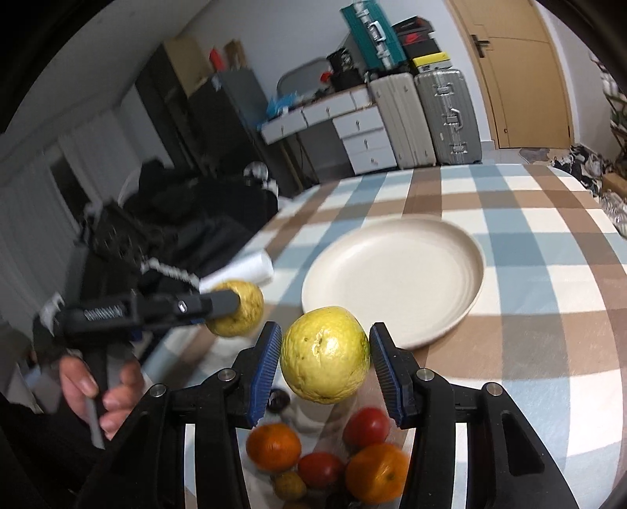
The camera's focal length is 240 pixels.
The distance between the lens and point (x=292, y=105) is 79.5 in.
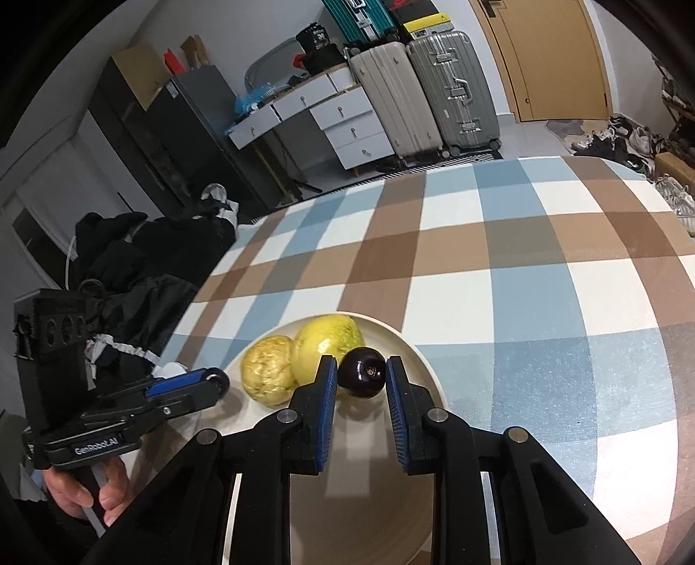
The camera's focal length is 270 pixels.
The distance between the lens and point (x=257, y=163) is 80.7 in.
